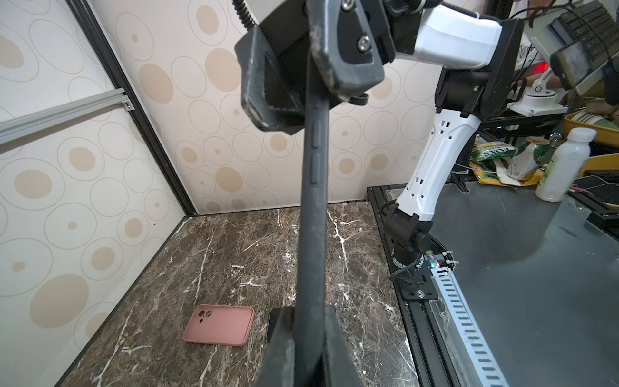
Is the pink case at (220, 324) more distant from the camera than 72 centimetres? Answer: No
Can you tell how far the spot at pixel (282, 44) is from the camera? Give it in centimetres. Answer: 14.5
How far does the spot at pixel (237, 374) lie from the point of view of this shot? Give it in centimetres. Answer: 40.6
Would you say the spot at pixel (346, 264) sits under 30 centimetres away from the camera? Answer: No
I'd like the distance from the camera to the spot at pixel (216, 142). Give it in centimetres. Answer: 75.1
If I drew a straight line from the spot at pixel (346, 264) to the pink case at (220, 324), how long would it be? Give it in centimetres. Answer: 32.0
